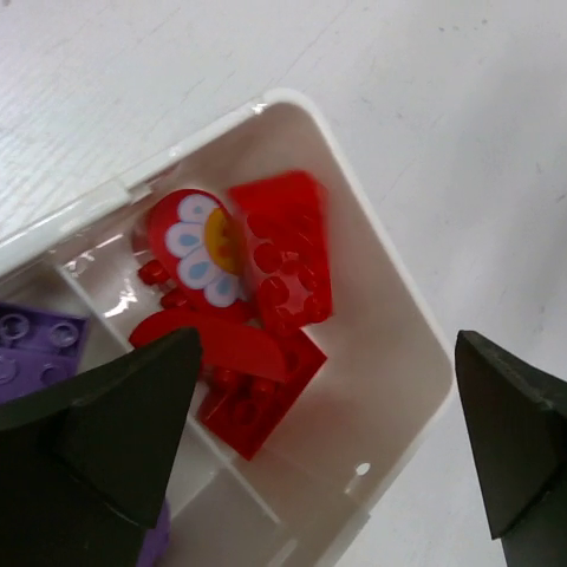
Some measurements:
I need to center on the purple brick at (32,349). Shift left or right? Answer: Left.
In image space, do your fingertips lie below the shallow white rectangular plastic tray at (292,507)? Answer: No.
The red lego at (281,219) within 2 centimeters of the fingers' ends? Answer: No.
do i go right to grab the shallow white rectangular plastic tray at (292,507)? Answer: No.
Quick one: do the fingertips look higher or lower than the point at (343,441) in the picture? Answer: Higher.
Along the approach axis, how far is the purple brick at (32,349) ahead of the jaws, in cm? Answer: 0.8 centimeters.
